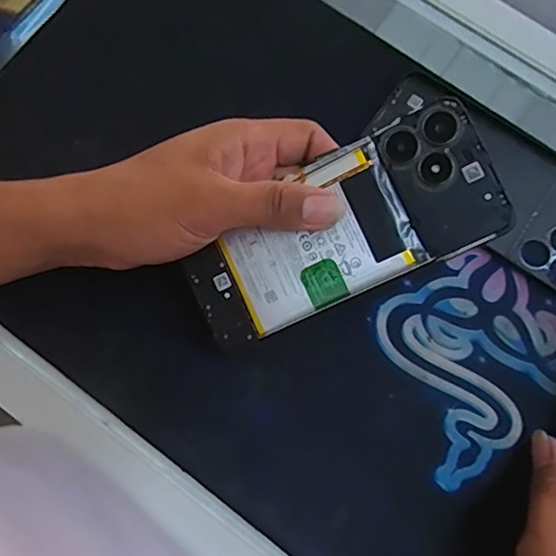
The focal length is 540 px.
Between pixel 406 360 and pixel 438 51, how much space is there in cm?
36.3

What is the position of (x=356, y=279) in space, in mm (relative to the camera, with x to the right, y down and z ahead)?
(40, 1, 270)

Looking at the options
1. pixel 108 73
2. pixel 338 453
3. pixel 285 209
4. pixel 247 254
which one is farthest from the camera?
pixel 108 73

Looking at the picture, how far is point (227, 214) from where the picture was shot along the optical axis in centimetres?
25.2

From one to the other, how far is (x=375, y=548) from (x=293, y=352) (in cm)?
11.7

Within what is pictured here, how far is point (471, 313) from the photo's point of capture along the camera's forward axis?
32.5 centimetres

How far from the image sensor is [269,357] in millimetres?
320

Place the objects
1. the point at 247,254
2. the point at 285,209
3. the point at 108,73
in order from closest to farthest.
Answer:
1. the point at 285,209
2. the point at 247,254
3. the point at 108,73

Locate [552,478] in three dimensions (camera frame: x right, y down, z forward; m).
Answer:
(0.140, 0.102, 0.274)

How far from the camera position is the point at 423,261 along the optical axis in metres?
0.264

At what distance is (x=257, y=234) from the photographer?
0.280m

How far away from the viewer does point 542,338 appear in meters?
0.321

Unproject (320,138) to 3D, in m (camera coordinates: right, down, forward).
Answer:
(0.022, -0.074, 0.282)

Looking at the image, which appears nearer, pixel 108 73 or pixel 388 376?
pixel 388 376

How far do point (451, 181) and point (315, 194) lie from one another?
6.6cm

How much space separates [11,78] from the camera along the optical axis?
0.352 m

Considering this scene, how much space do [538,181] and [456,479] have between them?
0.191 meters

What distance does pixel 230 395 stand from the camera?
31.8 centimetres

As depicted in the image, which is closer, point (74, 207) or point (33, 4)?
point (74, 207)

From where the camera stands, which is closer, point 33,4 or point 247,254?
point 247,254

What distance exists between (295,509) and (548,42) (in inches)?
13.36

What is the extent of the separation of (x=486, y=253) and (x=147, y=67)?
0.836 feet

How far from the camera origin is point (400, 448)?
12.27 inches
